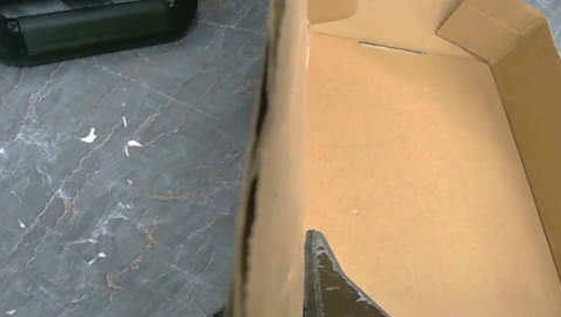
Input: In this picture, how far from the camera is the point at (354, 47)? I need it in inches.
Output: Relative to the camera, the point at (354, 47) sits at a depth of 15.5 in.
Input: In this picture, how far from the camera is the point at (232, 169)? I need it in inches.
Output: Relative to the camera, the point at (232, 169) sits at a depth of 12.3 in.
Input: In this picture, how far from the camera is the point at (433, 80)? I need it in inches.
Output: Relative to the camera, the point at (433, 80) sits at a depth of 15.5 in.
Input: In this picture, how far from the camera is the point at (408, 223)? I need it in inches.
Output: Relative to the camera, the point at (408, 223) sits at a depth of 12.4 in.
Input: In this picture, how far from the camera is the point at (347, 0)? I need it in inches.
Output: Relative to the camera, the point at (347, 0) sits at a depth of 15.0 in.
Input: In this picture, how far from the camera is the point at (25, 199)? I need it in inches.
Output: Relative to the camera, the point at (25, 199) sits at a depth of 10.8 in.
